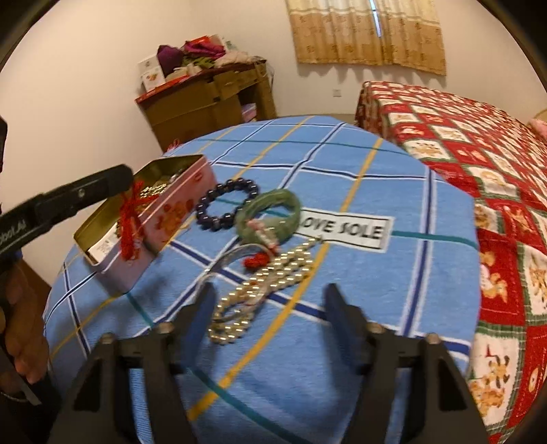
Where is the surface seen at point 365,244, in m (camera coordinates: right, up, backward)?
(0.076, -0.009, -0.149)

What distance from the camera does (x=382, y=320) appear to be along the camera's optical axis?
0.102 meters

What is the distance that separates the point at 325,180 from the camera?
0.721ft

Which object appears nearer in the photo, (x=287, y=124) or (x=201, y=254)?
(x=201, y=254)

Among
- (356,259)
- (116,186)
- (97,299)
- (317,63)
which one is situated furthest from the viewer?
(317,63)

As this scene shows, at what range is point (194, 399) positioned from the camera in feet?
0.303

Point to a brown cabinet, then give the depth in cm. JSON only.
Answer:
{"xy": [204, 102], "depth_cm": 100.8}

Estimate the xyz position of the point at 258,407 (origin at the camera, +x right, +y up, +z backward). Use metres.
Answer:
(-0.005, -0.095, -0.085)

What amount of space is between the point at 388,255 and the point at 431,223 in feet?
0.158

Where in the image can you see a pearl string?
(273, 273)

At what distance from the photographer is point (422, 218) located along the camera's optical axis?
0.443ft

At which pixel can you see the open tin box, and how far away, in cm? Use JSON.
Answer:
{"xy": [102, 218], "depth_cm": 25.6}

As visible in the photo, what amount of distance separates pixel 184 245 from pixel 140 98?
1.441 meters

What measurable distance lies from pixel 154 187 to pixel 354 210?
327 millimetres

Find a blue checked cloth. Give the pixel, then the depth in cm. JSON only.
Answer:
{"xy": [376, 191], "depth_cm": 18.1}

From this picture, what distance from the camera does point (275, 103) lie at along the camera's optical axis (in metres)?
1.955

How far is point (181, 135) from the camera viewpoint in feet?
4.016

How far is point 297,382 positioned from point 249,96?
77.86 inches

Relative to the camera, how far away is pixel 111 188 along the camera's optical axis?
103mm

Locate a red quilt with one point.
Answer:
[479,143]

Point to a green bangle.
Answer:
[291, 204]

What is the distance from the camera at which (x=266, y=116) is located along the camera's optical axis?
69.91 inches

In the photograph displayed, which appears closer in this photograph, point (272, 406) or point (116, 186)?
point (272, 406)
